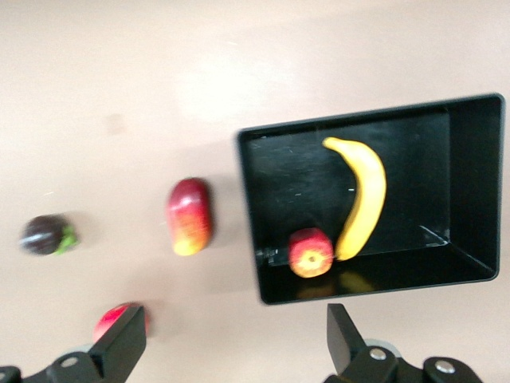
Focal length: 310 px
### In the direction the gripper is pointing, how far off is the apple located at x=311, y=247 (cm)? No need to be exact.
28 centimetres

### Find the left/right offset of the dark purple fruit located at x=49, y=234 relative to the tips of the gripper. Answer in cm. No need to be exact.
left 31 centimetres

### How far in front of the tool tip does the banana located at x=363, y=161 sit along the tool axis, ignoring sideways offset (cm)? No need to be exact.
29 centimetres

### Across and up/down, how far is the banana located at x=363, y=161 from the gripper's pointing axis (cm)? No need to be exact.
right 16 centimetres, up 9 centimetres

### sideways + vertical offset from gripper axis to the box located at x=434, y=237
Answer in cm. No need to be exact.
right 30 centimetres, down 4 centimetres

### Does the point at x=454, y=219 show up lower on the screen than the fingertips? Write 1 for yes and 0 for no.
0

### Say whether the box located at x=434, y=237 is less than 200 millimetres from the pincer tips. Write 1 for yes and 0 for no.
0

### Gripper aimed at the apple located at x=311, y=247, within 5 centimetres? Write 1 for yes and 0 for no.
0

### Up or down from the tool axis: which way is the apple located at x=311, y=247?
down

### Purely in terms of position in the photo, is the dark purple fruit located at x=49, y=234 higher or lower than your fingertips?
higher

